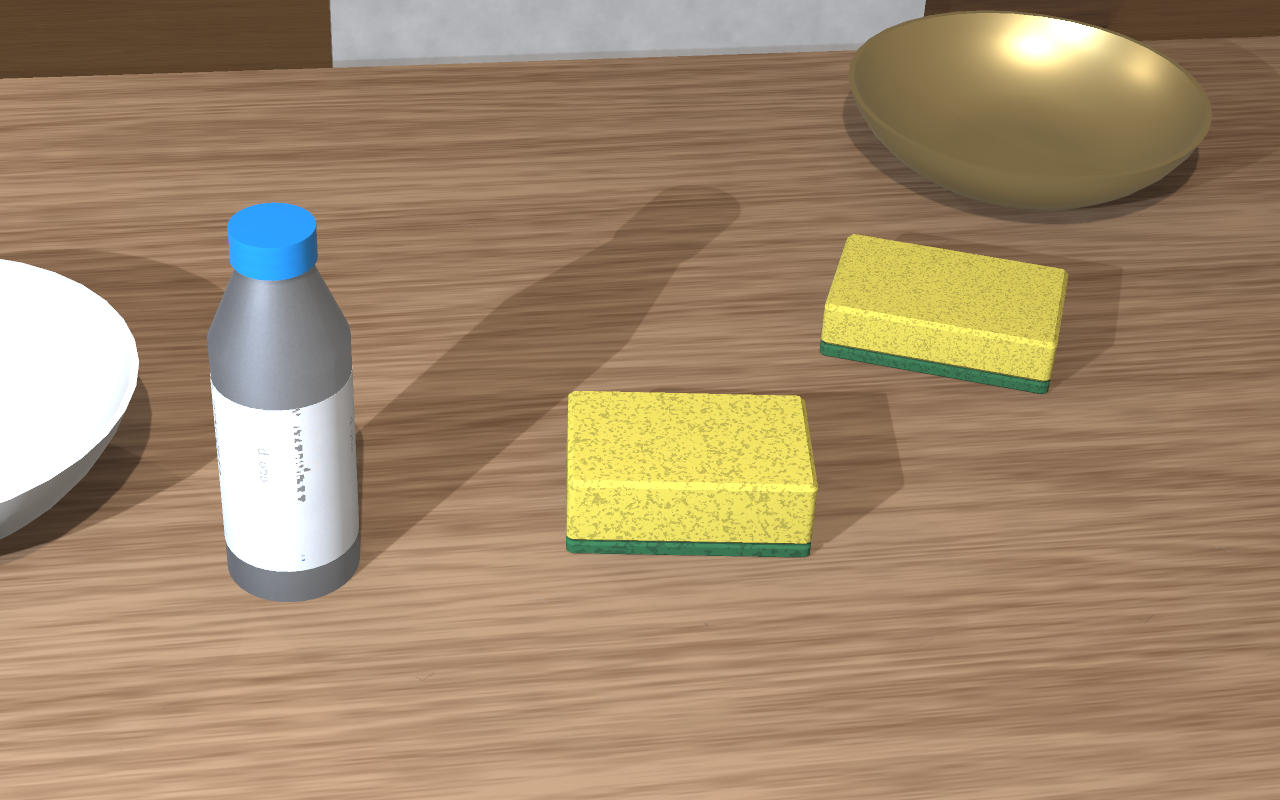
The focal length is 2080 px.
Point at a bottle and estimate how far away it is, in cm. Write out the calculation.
Location: (283, 412)
Edge pixels: (213, 406), (353, 398)
Size in the image = √((353 - 213)² + (406 - 398)²) = 140 px
Actual size ≈ 4.9 cm
Depth = focal length × actual size / size in the image = 2080 × 4.9 / 140 = 72.8 cm
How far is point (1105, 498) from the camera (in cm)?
85.3
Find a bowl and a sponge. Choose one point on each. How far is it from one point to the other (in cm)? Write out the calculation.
Bowl: at (1027, 107), depth ≈ 111.6 cm
Sponge: at (945, 313), depth ≈ 91.1 cm
Gap in the image plane ≈ 14.0 cm
Depth gap = 111.6 - 91.1 = 20.5 cm
Distance = √(gap in the image plane² + depth gap²) = √(14.0² + 20.5²) = 24.8 cm
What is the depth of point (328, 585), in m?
0.781
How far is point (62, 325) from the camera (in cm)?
85.3
